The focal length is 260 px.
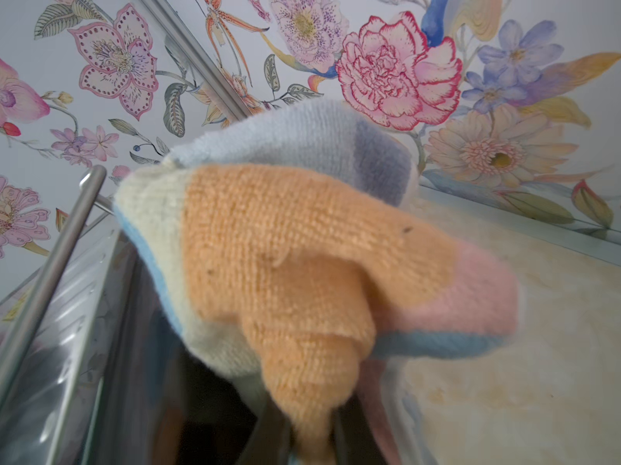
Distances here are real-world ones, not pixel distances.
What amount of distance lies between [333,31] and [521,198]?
26.8 cm

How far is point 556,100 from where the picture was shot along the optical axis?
7.61 inches

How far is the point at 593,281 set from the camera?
24.3 centimetres

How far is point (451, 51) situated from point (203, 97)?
1.725ft

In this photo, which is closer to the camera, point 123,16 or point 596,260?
point 596,260

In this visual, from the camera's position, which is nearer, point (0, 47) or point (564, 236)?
point (564, 236)

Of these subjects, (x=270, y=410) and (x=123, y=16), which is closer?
(x=270, y=410)

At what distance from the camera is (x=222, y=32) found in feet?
1.336

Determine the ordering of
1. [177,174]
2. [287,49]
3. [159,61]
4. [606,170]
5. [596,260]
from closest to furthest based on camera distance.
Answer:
[177,174] → [606,170] → [596,260] → [287,49] → [159,61]

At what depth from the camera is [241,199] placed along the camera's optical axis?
6.0 cm

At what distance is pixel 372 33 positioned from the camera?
0.243 metres

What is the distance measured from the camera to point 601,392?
0.695 ft

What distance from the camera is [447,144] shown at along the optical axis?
0.968 feet

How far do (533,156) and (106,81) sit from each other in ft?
2.123

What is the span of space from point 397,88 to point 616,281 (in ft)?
0.853

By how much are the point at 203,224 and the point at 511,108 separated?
0.880ft

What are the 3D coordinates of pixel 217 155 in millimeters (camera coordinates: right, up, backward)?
(-27, 21, -74)

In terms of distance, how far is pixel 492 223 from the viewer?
31.0 centimetres

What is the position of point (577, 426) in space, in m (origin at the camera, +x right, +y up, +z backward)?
(0.206, -0.139, -0.210)

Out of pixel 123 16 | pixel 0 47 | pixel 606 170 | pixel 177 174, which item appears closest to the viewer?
pixel 177 174

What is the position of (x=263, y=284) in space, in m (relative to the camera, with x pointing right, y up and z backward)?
(-0.011, -0.011, -0.061)

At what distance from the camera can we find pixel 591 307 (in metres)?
0.236

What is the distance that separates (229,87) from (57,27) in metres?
0.280
